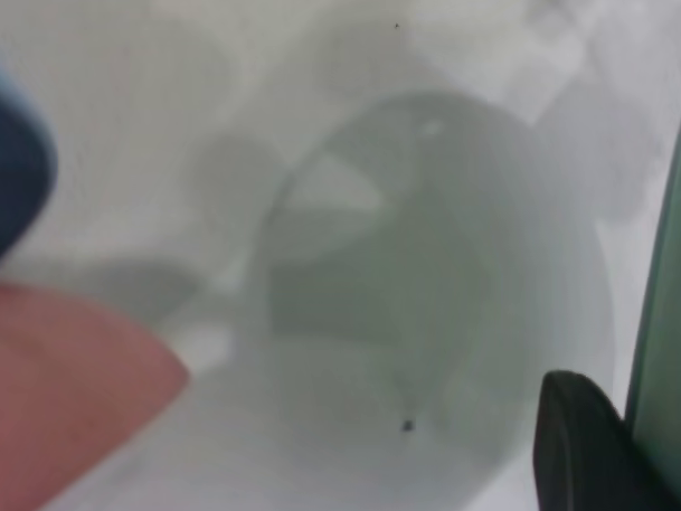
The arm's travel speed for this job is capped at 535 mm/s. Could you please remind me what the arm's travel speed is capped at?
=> The arm's travel speed is capped at 535 mm/s.
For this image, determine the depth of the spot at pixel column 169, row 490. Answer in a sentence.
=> From where the picture was taken, the spot at pixel column 169, row 490 is about 8.6 inches away.
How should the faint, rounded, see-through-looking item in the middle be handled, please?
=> Gently, with a light grip
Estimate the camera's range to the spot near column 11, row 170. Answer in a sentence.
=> The camera sees the spot near column 11, row 170 at a depth of 8.2 inches.
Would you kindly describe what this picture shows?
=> A blurry close-up shows a pale surface with a large, faint greenish-grey rounded shape in the middle and reddish, dark and green objects at the edges.
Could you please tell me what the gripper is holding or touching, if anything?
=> Nothing that can be clearly seen
